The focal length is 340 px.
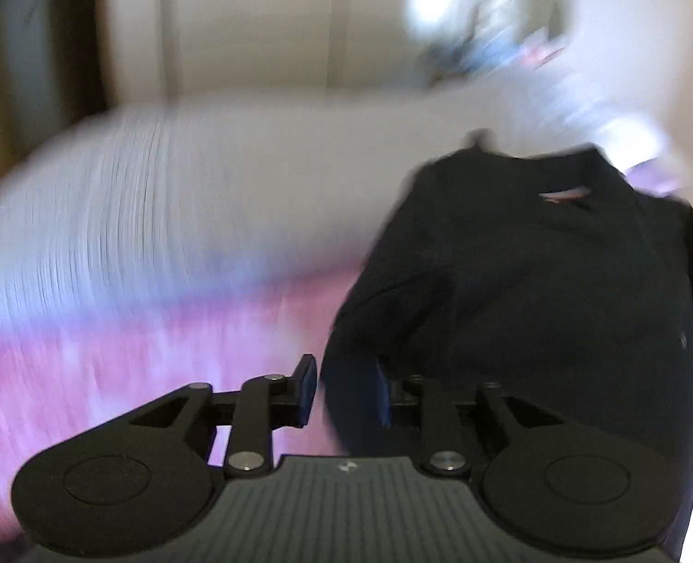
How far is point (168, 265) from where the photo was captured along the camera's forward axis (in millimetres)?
441

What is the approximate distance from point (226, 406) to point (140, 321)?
436mm

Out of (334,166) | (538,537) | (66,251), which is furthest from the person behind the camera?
(334,166)

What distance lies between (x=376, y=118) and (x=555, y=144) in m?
0.500

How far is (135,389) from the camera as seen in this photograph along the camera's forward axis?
414 mm

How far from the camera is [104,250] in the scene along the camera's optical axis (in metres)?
0.419

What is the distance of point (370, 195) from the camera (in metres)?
0.564

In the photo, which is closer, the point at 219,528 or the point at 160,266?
the point at 219,528

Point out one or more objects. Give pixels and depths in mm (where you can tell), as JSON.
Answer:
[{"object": "pink sheet", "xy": [138, 353], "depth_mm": 449}, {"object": "white ribbed duvet", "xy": [179, 210], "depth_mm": 487}, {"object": "dark navy garment", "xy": [530, 280]}]

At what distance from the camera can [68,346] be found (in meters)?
0.407

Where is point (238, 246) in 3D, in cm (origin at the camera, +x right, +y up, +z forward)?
(-15.6, 5.0, 47.2)

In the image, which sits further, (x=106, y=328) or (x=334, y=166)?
(x=334, y=166)

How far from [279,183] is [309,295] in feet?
0.665

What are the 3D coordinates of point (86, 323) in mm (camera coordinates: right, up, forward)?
(-400, -64, 406)

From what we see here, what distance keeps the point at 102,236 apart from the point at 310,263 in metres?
0.341

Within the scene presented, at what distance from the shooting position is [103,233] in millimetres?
432

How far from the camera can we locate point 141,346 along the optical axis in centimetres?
45.0

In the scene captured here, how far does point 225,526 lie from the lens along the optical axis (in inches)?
1.57
